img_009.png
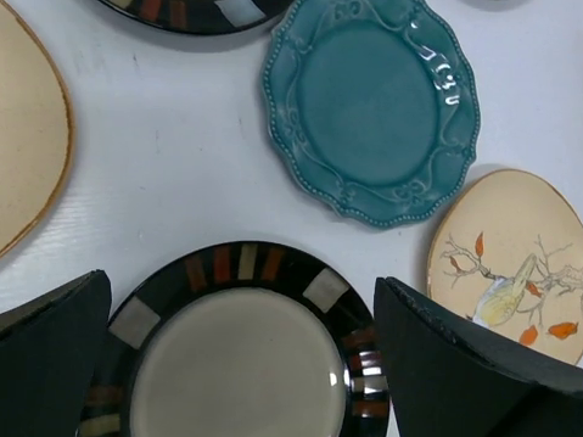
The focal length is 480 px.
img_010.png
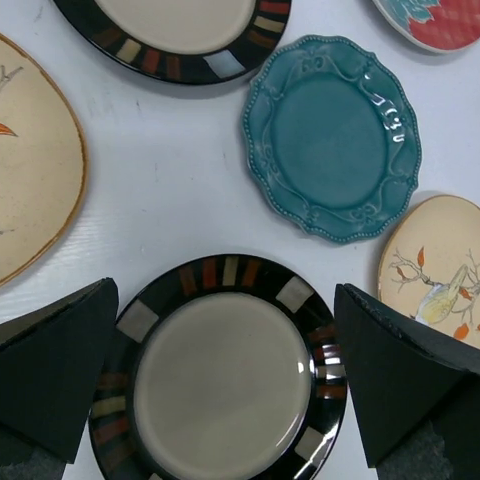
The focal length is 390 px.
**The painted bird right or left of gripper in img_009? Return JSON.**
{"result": "right"}

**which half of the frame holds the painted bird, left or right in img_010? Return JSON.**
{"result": "right"}

